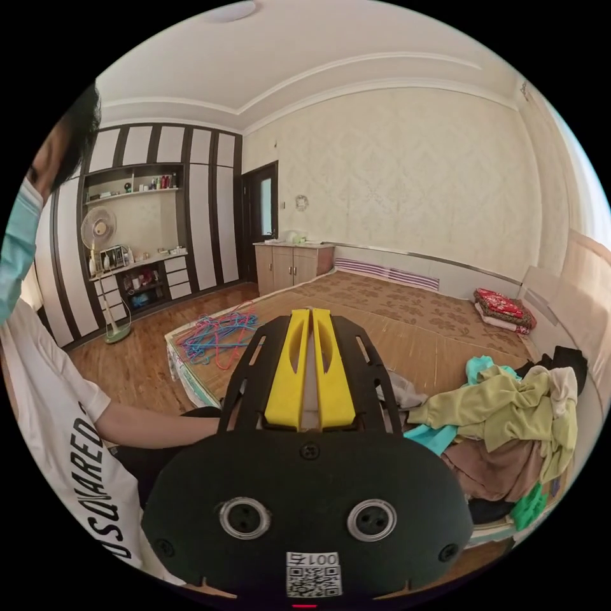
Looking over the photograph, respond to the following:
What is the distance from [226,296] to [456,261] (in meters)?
3.231

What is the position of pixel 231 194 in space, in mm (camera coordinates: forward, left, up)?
(2740, 1407, 2187)

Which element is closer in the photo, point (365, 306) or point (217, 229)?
point (365, 306)

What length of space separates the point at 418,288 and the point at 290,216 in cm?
199.8

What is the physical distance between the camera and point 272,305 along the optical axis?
3.992 ft

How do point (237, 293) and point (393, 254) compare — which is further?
point (237, 293)

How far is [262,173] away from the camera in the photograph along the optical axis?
97.91 inches

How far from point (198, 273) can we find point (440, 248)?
3502 millimetres

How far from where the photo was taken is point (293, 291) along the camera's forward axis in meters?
1.509

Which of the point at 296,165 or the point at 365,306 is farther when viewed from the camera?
the point at 296,165

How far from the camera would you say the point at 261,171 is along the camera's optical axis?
2.478 meters

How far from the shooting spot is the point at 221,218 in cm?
276.3

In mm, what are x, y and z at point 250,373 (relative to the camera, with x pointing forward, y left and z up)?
(74, 25, -27)

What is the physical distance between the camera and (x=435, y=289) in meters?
1.638

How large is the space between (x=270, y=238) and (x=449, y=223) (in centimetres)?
256.4

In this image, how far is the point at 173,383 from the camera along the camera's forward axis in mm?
1140

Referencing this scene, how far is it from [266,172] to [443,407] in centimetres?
351.8

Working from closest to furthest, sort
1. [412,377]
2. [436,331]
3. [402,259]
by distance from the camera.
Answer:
[412,377], [436,331], [402,259]

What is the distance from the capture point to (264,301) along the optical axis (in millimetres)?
1281

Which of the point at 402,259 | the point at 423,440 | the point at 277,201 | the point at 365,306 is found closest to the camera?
the point at 423,440

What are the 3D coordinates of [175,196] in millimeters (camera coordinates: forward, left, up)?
(2264, 2351, 2045)

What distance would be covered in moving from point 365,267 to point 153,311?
3.217 metres

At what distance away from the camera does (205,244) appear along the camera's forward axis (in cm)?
268.1
